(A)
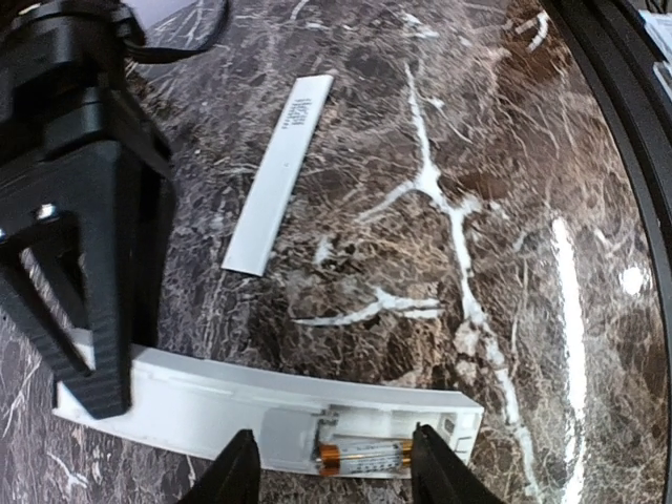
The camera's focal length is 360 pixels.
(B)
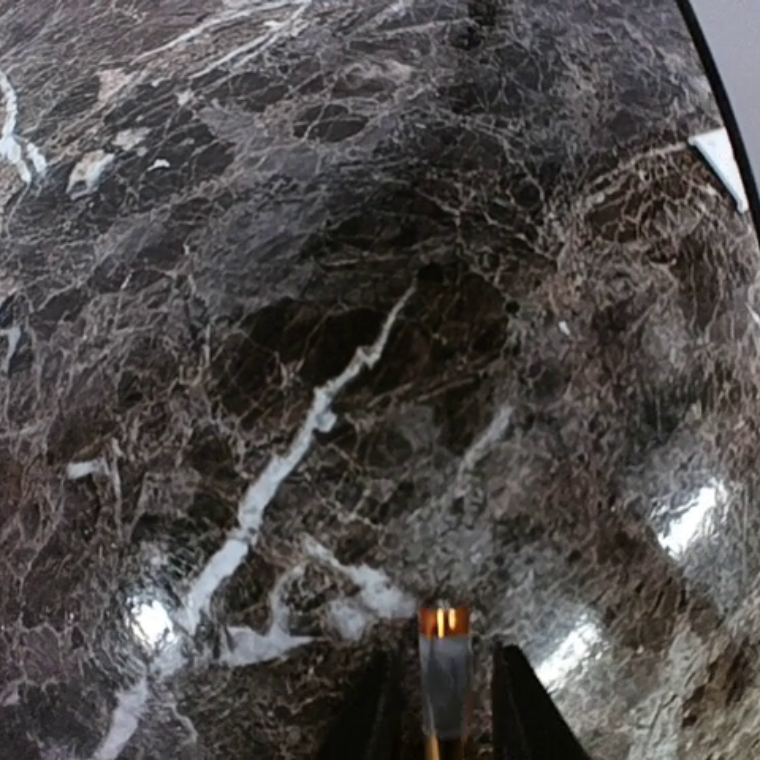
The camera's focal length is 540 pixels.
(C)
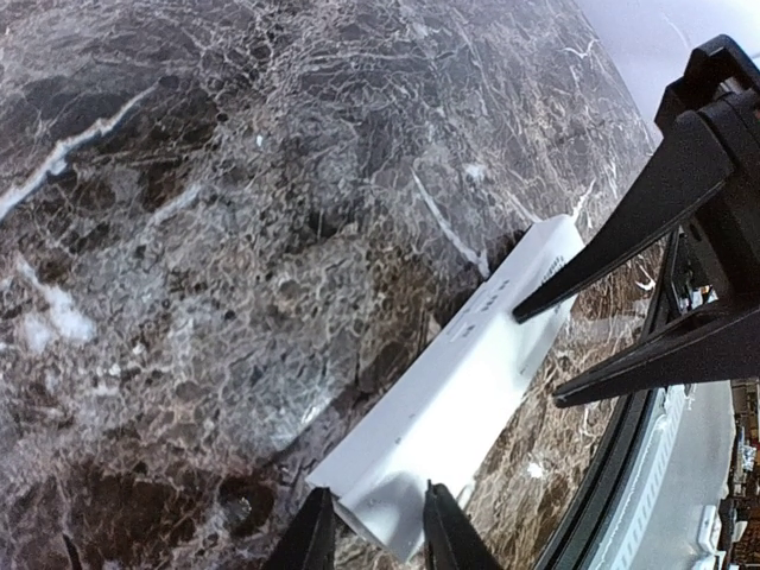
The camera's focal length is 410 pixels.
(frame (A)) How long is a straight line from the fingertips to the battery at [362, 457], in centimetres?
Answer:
1.7cm
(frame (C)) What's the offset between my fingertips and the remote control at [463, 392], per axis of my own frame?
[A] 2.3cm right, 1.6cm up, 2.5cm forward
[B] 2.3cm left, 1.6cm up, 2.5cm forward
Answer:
[A] 2.3cm right, 1.6cm up, 2.5cm forward
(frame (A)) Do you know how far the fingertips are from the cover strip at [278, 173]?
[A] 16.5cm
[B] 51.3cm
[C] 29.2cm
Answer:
[A] 16.5cm
